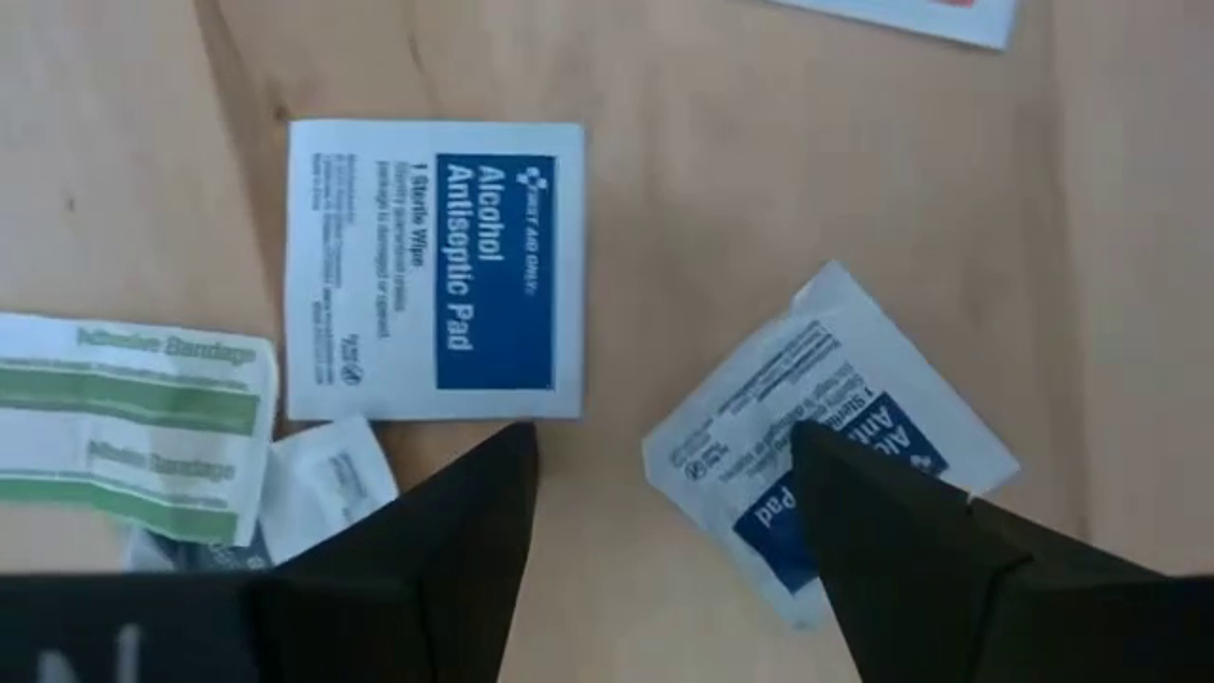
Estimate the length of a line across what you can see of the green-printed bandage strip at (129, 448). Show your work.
Real size ~ 3.5 cm
Edges: (123, 516), (142, 324)
Size in pixels = sqrt((142 - 123)**2 + (516 - 324)**2) = 193 px
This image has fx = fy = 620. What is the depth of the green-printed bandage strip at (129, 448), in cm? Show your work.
Distance from the camera = focal length * real size / size in pixels = 620 * 3.5 / 193 = 11.2 cm
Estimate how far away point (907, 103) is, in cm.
10.1
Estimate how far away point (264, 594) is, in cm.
3.6
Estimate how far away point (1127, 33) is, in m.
0.100
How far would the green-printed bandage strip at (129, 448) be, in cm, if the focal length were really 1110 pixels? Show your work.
Distance from the camera = focal length * real size / size in pixels = 1110 * 3.5 / 193 = 20.1 cm
